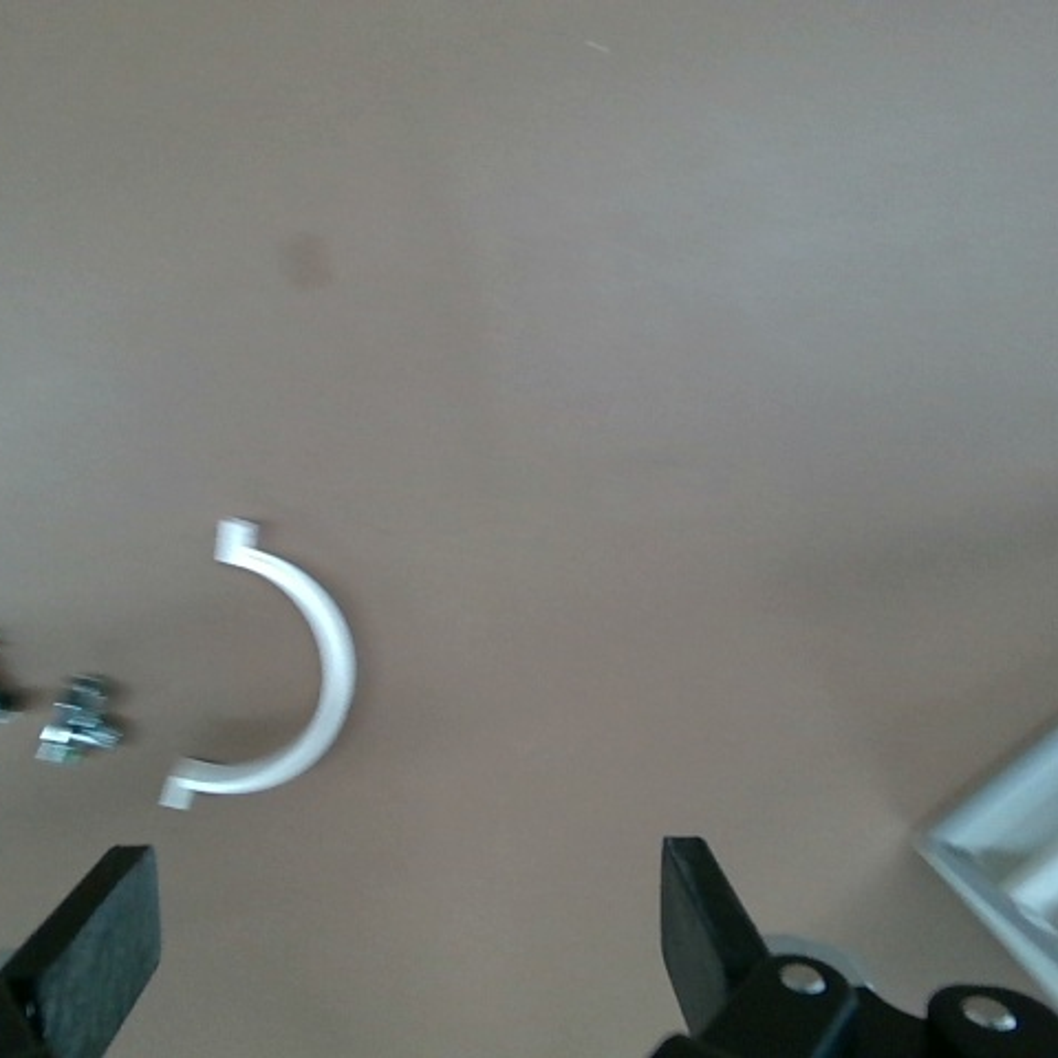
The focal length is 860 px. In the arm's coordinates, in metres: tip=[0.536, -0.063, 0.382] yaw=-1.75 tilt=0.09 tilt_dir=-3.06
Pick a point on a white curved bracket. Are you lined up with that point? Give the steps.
White curved bracket: pixel (192, 776)
Going straight down, the gripper lands at: (437, 530)
Offset right in the picture ≈ -0.165 m
Offset up in the picture ≈ -0.159 m
Picture right, in the arm's axes = (cos(yaw), sin(yaw)) = (cos(-1.75), sin(-1.75)) = (-0.178, -0.984)
Picture up, in the arm's axes = (-sin(yaw), cos(yaw)) = (0.984, -0.178)
Move = offset right × picture right + offset up × picture up = -0.165 × (-0.178, -0.984) + (-0.159) × (0.984, -0.178) = (-0.127, 0.191) m
New position = tip + move = (0.536, -0.063) + (-0.127, 0.191) = (0.409, 0.128) m
Length of the move = √((-0.127)² + 0.191²) = 0.229 m
Lined up (within 0.02 m)? 0.229 ≥ 0.02, so no
